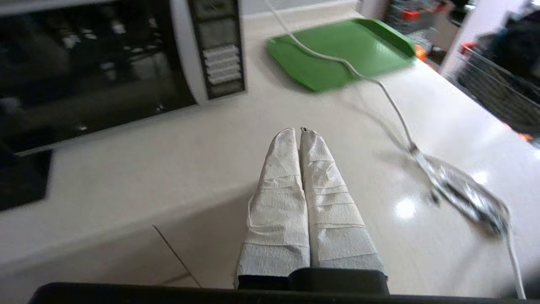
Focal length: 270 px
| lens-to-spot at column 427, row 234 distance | 18 inches |
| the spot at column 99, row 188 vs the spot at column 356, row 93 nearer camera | The spot at column 99, row 188 |
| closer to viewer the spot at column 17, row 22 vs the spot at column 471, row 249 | The spot at column 17, row 22 |
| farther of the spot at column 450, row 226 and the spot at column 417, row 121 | The spot at column 417, row 121 |
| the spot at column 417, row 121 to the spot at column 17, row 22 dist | 29 inches |
